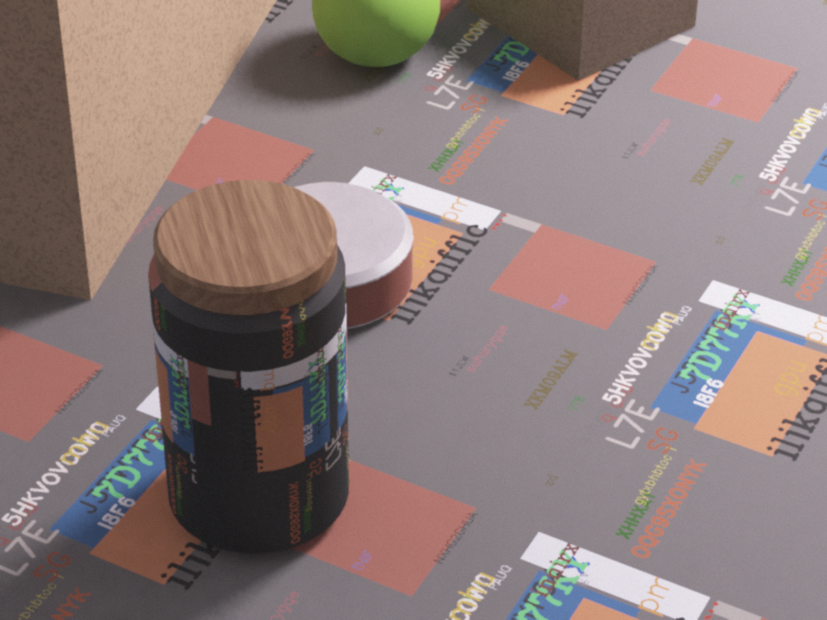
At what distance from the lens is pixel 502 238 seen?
1.17 m

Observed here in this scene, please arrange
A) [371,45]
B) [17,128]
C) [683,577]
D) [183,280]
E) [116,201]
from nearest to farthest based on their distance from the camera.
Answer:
[183,280] < [683,577] < [17,128] < [116,201] < [371,45]

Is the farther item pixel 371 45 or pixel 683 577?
pixel 371 45

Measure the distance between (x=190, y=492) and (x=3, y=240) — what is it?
0.21 metres

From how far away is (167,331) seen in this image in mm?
921

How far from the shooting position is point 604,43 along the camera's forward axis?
1275 millimetres

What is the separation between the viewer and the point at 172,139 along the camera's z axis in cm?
120.4

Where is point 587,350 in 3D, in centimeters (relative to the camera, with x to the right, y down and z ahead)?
(8.6, 2.0, 109.9)

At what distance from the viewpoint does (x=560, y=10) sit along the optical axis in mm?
1264

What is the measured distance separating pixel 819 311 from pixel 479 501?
0.726 feet

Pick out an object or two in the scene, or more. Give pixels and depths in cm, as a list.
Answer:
- jar (251,364): 91.3 cm

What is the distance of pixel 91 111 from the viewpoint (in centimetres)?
108.0

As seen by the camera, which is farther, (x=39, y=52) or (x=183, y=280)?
(x=39, y=52)

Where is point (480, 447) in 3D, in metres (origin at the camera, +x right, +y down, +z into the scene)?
(0.031, 0.064, 1.045)

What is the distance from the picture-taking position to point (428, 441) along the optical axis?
104.8 cm

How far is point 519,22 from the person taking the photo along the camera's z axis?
130.1cm

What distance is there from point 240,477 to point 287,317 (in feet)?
0.28

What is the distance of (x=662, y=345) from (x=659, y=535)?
0.429 ft
